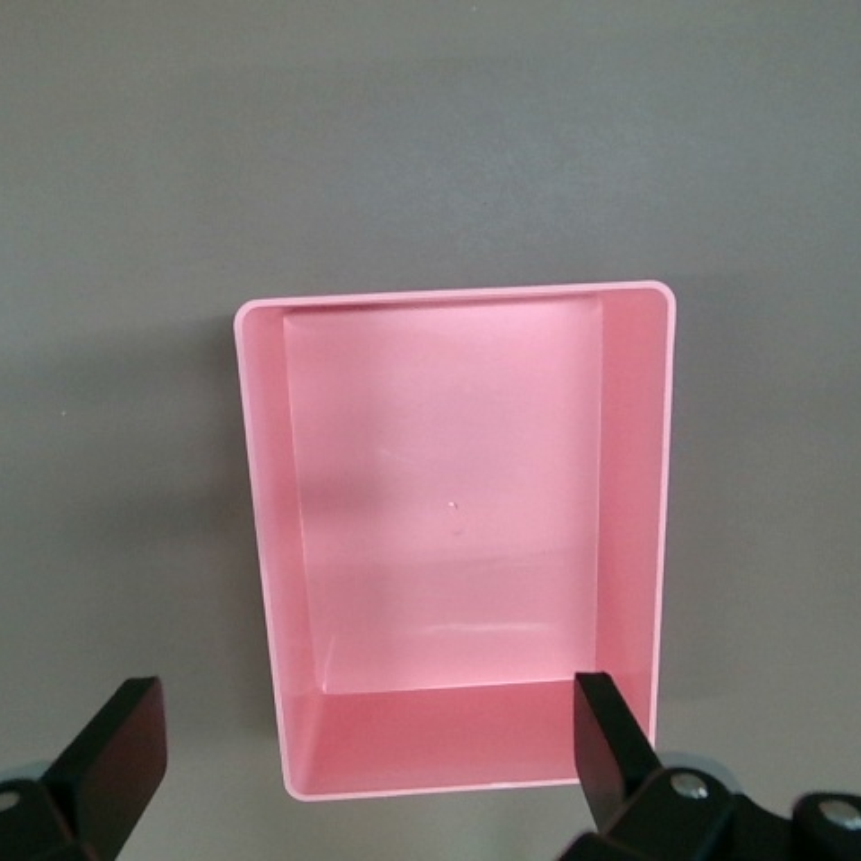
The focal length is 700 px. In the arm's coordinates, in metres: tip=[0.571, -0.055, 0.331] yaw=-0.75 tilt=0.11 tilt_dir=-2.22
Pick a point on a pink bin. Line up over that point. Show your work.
Pink bin: at (456, 447)
Spot straight below the gripper: (388, 411)
Gap right in the picture ≈ 0.048 m
Gap up in the picture ≈ -0.028 m
Picture right, in the arm's axes = (cos(yaw), sin(yaw)) = (cos(-0.75), sin(-0.75)) = (0.732, -0.682)
Picture up, in the arm's axes = (-sin(yaw), cos(yaw)) = (0.682, 0.732)
Move = gap right * picture right + gap up * picture up = 0.048 * (0.732, -0.682) + (-0.028) * (0.682, 0.732) = (0.016, -0.053) m
Target = tip + move = (0.571, -0.055) + (0.016, -0.053) = (0.587, -0.108) m
Distance to move = sqrt(0.016^2 + (-0.053)^2) = 0.055 m
Lined up before the move (within 0.02 m)? 0.055 >= 0.02, so no
